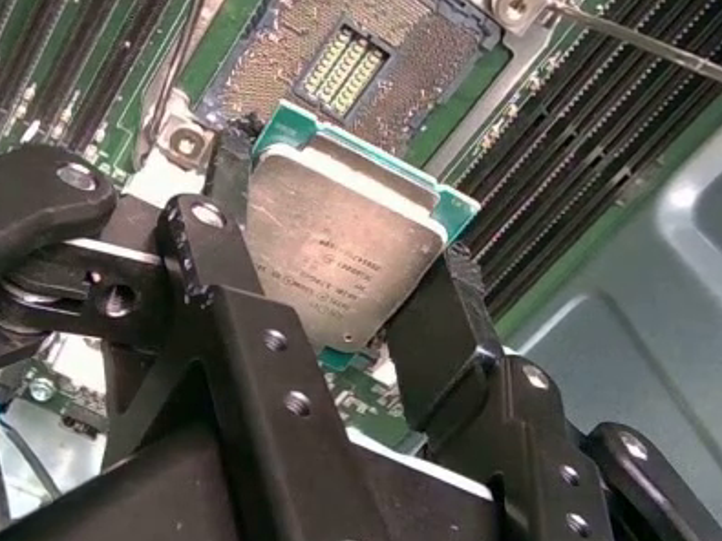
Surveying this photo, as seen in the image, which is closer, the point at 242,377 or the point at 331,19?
the point at 242,377

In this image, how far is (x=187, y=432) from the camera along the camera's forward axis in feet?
0.258

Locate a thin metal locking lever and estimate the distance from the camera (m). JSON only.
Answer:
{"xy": [671, 55], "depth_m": 0.132}

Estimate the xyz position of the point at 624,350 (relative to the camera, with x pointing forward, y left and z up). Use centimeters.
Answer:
(18.9, -6.6, -2.0)

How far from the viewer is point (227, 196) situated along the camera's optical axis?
127 millimetres

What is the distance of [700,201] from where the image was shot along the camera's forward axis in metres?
0.198

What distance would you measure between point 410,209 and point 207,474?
3.05 inches

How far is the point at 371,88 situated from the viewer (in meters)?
0.177

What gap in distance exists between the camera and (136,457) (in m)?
0.073

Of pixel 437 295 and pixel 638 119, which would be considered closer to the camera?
pixel 437 295

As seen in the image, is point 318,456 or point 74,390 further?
point 74,390

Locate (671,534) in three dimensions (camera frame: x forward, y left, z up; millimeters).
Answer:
(105, -43, -37)

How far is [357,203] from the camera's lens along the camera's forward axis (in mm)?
136

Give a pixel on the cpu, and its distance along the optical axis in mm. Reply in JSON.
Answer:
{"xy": [346, 256], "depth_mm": 142}

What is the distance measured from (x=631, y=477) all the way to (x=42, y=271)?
92 millimetres

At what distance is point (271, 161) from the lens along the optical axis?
132mm

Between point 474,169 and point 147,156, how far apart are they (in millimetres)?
85

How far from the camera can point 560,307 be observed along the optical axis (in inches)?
8.50

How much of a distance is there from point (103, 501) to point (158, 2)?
12.9 centimetres
